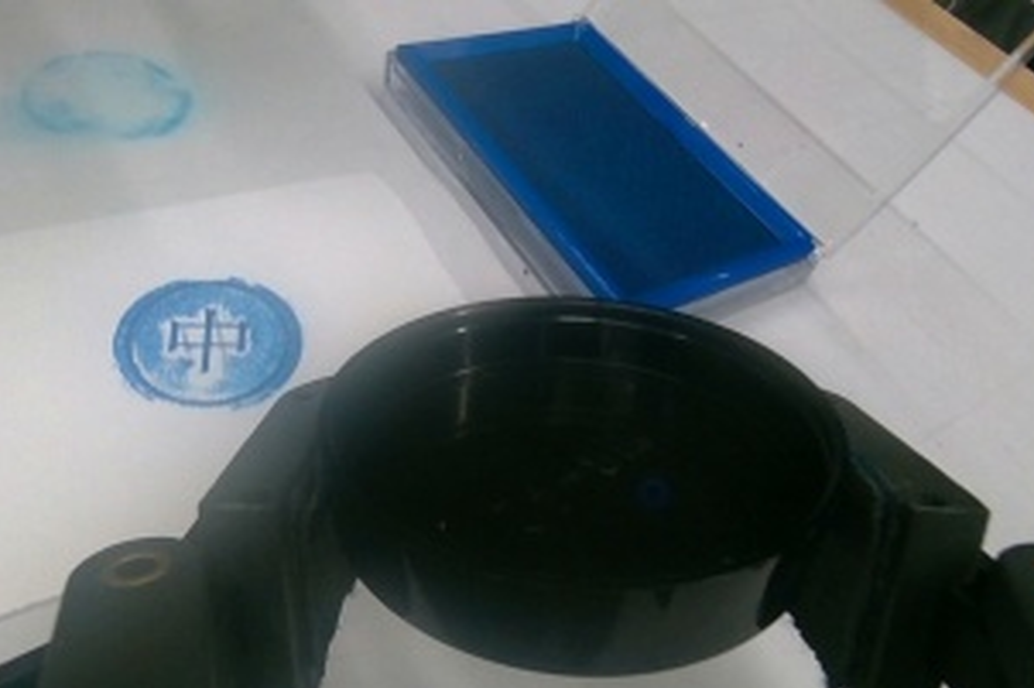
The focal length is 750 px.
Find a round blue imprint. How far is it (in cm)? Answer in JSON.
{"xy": [207, 340], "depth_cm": 18.8}
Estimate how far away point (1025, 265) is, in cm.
28.2
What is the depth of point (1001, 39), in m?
0.199
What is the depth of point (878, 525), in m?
0.076
